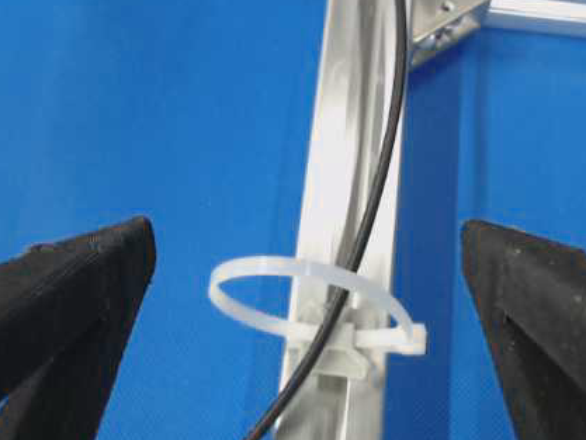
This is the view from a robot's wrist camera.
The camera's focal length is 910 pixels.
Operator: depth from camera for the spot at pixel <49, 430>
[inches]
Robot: around 4.9 inches
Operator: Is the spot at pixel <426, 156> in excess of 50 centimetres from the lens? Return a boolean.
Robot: false
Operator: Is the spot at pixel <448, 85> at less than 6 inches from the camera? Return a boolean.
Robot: false
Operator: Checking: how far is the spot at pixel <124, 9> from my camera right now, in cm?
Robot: around 33.8 centimetres
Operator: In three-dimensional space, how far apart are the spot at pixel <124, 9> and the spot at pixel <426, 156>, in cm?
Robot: around 12.5 centimetres
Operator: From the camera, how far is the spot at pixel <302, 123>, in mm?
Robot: around 318 millimetres
